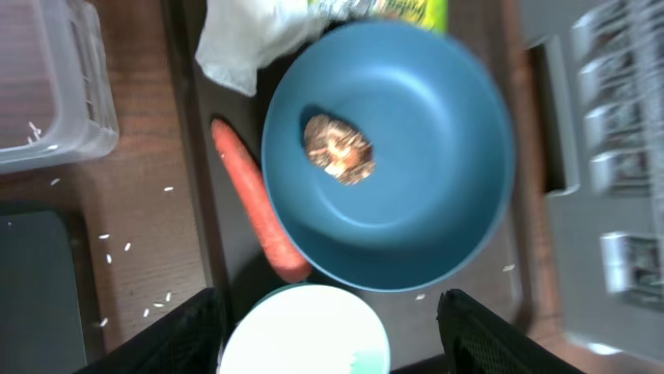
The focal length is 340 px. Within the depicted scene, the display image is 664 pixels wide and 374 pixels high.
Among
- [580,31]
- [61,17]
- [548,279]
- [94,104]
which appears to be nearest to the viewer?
[61,17]

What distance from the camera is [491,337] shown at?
0.07 meters

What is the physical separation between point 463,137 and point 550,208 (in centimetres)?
13.3

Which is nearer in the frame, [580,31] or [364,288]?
[364,288]

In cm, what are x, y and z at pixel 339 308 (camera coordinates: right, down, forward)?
(0.4, 8.8, 24.8)

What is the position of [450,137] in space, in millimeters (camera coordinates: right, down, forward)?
(105, -45, 306)

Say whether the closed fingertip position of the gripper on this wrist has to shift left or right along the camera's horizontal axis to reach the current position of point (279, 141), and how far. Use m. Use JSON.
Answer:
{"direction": "left", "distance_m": 0.039}

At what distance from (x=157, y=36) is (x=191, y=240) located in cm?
15.6

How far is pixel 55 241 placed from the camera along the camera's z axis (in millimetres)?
234

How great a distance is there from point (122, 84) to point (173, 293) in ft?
0.53

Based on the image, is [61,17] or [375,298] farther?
[375,298]

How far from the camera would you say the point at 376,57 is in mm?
271

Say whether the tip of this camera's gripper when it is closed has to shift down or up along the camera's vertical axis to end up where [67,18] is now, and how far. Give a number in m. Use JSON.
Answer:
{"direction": "up", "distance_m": 0.117}

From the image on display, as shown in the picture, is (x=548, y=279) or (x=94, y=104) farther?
(x=548, y=279)

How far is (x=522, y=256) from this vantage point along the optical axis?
33.9 centimetres

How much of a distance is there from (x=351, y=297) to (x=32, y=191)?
0.772 feet

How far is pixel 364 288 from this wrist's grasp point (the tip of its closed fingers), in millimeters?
155

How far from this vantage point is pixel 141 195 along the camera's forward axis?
0.25 m

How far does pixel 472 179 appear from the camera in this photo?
29.5 cm

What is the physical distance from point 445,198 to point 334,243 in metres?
0.11

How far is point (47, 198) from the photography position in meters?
0.23

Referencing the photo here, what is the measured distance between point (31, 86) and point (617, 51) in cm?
44.2

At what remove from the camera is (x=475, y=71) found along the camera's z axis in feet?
0.88

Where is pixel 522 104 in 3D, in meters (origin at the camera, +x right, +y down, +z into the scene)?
(0.190, -0.084, 0.340)

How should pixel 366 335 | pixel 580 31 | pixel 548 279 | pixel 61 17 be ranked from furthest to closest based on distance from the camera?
pixel 548 279 > pixel 580 31 > pixel 366 335 > pixel 61 17

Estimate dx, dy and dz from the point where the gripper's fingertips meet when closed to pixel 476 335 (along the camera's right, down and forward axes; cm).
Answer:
(3.3, -0.1, -2.0)

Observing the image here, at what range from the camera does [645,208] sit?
268mm
